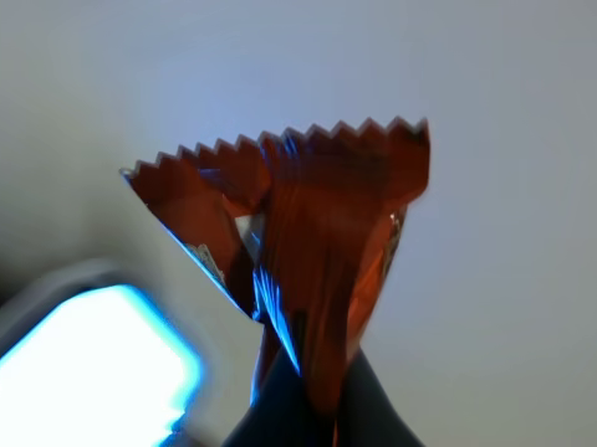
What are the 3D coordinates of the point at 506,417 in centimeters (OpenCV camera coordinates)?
(14.3, 13.4, 26.9)

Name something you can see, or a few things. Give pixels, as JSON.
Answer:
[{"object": "crinkled orange-red foil packet", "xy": [320, 235]}]

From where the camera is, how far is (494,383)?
251mm

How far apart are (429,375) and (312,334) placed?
20.7 cm

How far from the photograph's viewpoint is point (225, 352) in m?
0.243

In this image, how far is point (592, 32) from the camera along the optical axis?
173 mm

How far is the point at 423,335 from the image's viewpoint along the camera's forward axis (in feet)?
0.769

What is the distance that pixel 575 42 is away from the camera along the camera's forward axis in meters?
0.174

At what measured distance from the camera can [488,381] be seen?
25.1cm

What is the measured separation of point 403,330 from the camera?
23.3 cm

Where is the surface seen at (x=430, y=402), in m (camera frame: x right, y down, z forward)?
(0.087, 0.118, 0.260)

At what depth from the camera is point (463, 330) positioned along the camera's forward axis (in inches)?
9.15
